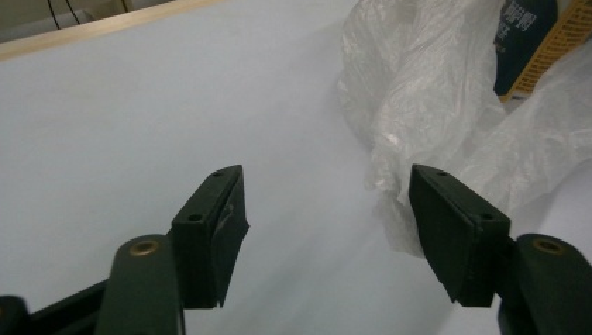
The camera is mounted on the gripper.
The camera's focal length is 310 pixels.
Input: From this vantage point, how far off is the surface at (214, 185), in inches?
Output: 3 in
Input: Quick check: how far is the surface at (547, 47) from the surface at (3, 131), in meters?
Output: 0.35 m
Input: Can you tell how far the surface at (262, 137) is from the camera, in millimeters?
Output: 221 mm
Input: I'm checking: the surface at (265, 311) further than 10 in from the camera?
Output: no
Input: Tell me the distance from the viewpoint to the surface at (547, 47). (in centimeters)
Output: 17 cm
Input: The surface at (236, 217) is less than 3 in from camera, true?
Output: no
